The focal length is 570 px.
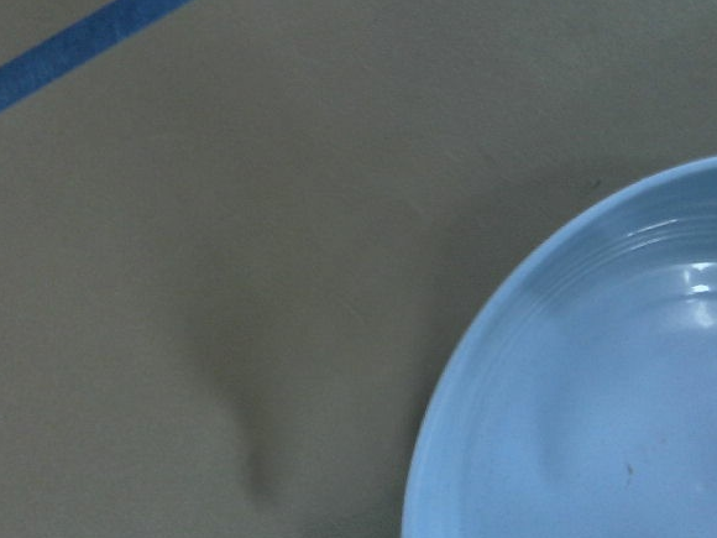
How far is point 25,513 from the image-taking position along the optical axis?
0.16m

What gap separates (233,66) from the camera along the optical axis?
15.8 centimetres

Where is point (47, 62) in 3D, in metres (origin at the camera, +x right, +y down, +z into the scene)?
(-0.082, -0.055, 0.151)

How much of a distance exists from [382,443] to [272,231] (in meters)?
0.07

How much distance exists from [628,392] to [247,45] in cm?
14.9

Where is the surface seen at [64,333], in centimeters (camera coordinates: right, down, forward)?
(-8.0, 1.8, 15.6)

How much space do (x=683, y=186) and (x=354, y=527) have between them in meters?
0.13

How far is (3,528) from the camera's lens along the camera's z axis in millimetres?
157

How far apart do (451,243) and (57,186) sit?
11.0 centimetres

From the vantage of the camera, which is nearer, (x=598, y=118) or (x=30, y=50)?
(x=30, y=50)

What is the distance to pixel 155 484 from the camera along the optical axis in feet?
0.53

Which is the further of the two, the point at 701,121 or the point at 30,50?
the point at 701,121

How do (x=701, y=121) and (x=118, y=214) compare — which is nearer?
(x=118, y=214)

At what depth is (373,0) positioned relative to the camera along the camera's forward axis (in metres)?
0.16

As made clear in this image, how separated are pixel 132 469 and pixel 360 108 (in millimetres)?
121

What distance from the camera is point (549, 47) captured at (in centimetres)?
17.0

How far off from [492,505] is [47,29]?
0.586 feet

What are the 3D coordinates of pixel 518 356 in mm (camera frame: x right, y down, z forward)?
(45, 25, 162)

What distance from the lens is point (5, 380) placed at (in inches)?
6.10

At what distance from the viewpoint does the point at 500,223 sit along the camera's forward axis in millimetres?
172

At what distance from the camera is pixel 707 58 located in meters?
0.18
